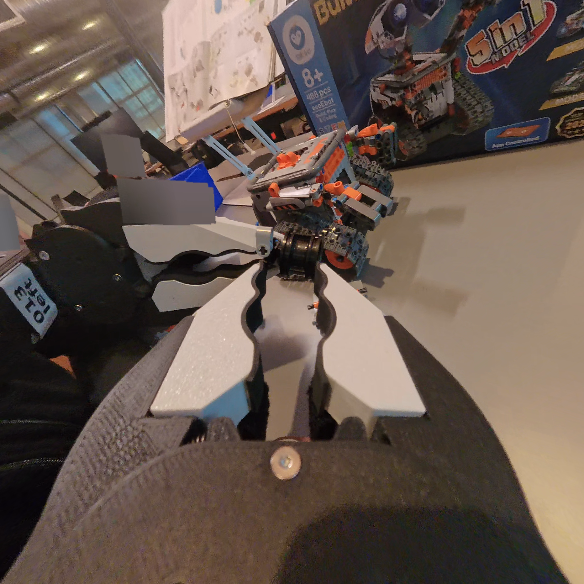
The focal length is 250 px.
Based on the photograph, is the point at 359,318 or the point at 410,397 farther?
the point at 359,318

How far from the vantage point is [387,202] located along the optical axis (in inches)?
7.88

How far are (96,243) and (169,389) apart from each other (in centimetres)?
13.2

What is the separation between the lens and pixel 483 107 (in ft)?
0.891

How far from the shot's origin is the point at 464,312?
0.663ft

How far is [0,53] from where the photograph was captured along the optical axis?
3.330m

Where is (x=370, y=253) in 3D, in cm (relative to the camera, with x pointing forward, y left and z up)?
(29.4, -9.1, 4.6)

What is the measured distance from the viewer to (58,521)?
45 mm

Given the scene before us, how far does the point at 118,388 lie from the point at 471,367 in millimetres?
204

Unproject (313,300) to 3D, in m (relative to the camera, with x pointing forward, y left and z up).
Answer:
(0.288, -0.025, -0.008)

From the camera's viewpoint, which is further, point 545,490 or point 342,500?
point 545,490

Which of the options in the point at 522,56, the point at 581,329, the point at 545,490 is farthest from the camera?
the point at 522,56

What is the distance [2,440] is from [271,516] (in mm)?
302

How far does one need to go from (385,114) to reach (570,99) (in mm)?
173

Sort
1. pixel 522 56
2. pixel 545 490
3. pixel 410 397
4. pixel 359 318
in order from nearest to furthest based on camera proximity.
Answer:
pixel 410 397 → pixel 359 318 → pixel 545 490 → pixel 522 56

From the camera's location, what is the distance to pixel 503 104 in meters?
0.262

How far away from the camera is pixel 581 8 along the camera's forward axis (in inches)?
7.69

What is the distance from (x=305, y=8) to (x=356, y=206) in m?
0.262

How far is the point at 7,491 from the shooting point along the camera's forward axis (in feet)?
0.622

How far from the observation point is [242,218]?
1.769 feet

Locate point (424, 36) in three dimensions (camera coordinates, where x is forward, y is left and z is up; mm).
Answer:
(250, -132, 256)

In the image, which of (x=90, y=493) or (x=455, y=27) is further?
(x=455, y=27)

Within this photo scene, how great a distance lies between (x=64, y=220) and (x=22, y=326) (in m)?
0.064
